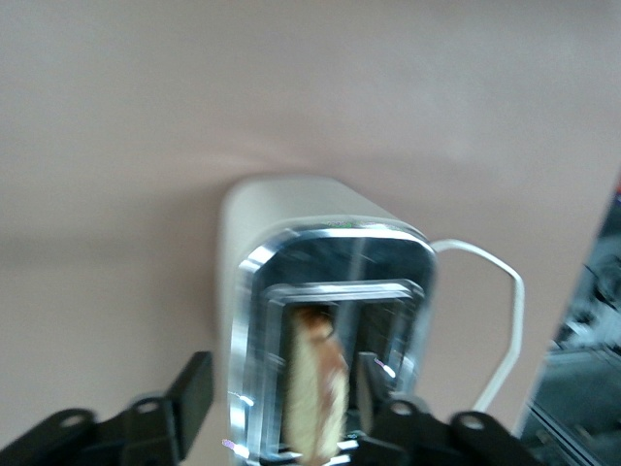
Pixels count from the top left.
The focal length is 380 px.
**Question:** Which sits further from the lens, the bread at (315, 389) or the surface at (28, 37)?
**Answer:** The surface at (28, 37).

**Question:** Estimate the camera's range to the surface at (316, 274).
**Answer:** 25.6 centimetres.

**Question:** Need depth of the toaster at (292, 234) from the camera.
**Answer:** 24.5 centimetres.

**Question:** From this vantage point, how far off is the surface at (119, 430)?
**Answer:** 10.9 centimetres.

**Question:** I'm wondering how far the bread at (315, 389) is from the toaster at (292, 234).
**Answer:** 11.3 centimetres.

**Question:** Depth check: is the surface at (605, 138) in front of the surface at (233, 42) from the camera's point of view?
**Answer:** No.

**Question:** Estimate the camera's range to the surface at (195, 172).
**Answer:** 38.4 centimetres.

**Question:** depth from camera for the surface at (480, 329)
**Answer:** 57.7 centimetres.

